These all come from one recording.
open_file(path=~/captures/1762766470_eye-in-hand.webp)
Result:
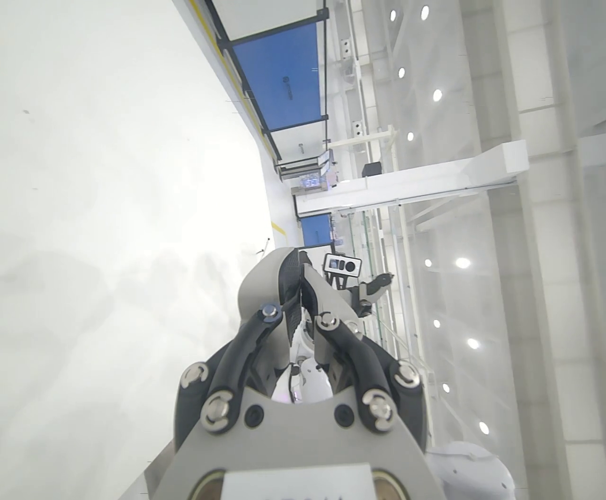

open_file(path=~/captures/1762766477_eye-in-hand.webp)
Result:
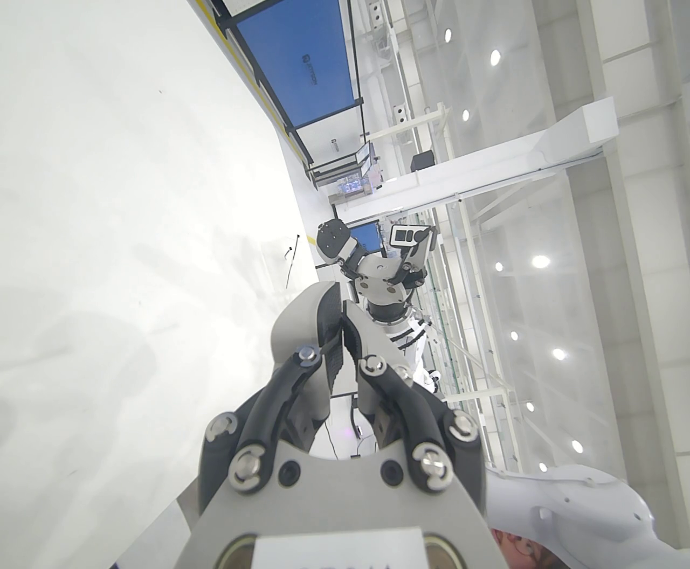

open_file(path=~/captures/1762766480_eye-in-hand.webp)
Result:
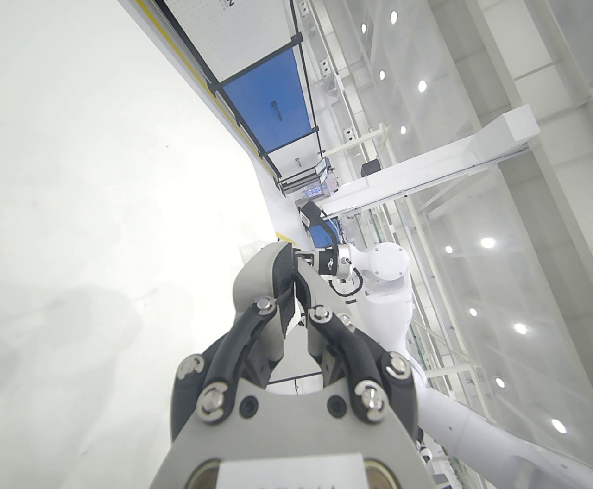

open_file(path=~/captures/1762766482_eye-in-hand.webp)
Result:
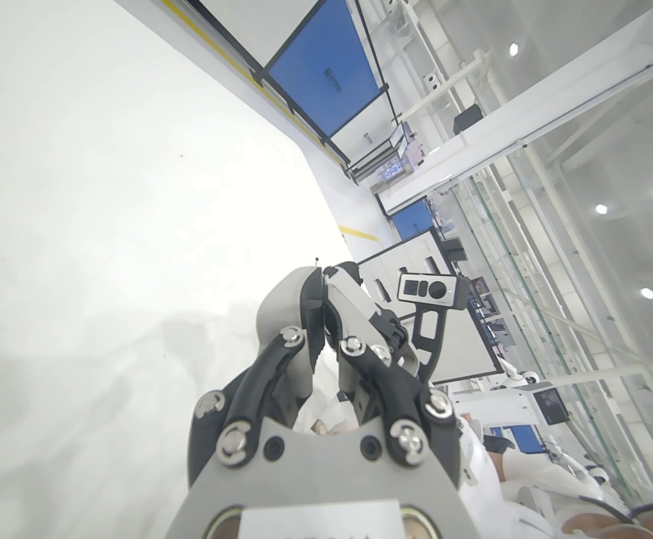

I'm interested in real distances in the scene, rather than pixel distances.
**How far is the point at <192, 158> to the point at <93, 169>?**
The distance is about 0.12 meters.

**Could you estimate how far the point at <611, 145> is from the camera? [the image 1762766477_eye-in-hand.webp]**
I'd say 2.40 meters.

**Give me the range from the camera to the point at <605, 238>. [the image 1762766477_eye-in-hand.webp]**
Roughly 2.66 meters.

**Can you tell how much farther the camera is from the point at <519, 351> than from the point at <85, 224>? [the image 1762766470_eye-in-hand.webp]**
Something like 2.69 meters.

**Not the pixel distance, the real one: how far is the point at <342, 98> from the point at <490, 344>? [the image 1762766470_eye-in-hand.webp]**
About 5.00 meters apart.

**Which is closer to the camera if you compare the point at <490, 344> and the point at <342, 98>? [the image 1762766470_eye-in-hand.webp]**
The point at <490, 344> sits closer.

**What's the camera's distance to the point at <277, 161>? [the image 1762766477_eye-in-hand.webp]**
Its depth is about 0.55 meters.

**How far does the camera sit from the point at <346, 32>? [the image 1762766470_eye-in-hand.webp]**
Its depth is about 3.90 meters.

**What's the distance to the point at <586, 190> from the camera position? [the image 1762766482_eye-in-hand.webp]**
It's about 2.96 meters away.

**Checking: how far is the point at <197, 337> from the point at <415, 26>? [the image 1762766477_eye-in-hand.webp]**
5.85 meters

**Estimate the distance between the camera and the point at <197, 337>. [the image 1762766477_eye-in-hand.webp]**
Estimated at 0.22 meters.

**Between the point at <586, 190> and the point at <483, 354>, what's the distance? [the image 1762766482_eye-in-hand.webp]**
roughly 3.71 meters

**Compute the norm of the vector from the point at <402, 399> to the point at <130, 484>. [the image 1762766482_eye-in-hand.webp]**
I get 0.18 meters.

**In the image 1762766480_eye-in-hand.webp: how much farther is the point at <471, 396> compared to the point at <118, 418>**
Something like 3.62 meters.

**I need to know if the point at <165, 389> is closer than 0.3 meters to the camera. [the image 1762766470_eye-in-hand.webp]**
yes

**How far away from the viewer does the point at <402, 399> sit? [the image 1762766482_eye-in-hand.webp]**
Around 0.07 meters.

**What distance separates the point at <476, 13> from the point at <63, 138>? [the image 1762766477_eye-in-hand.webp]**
Best guess: 5.17 meters.

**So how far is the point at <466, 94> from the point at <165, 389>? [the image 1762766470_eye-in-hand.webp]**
Looks like 4.53 meters.

